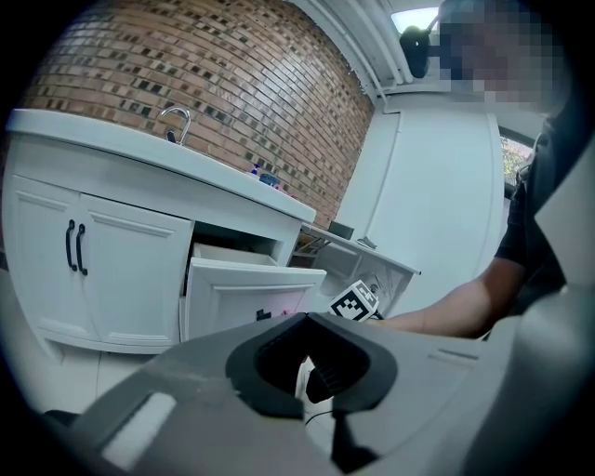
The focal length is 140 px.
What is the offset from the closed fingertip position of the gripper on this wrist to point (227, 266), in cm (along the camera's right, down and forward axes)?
(-10.6, -1.8, 6.6)

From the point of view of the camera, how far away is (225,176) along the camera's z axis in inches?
10.79

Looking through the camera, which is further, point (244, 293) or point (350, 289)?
point (350, 289)

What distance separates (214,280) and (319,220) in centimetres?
117.0

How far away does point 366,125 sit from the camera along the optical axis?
124.8cm

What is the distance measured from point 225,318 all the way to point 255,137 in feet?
2.910

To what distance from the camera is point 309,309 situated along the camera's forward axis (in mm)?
360

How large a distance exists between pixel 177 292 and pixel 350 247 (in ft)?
2.304

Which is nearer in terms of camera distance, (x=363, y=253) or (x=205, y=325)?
(x=205, y=325)

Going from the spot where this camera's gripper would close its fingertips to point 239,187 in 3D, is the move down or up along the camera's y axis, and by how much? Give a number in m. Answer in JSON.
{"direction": "up", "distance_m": 0.177}

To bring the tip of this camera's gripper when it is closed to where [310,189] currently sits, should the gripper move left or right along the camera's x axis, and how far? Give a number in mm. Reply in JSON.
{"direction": "right", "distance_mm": 79}

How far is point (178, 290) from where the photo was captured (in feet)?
0.974

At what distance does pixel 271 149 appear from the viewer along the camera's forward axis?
2.548ft

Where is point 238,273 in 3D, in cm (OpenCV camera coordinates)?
(-8.8, 4.8, 18.8)

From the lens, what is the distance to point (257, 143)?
0.714m

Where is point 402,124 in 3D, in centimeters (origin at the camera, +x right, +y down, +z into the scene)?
(108.7, -124.1, 104.1)

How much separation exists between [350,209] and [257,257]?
43.57 inches

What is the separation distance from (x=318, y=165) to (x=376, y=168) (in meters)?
0.631

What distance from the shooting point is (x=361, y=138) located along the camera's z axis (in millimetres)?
1256

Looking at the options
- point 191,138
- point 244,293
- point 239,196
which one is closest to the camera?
point 244,293

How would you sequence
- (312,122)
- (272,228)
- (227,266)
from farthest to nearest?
(312,122) → (272,228) → (227,266)

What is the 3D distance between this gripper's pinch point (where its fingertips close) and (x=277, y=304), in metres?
0.193

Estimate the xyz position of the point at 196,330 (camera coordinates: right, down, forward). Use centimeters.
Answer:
(-16.4, 14.4, 17.0)

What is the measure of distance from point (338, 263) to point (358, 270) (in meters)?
0.188

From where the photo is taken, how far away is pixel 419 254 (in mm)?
872

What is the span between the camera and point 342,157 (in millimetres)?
1181

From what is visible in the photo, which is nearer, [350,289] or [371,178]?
[350,289]
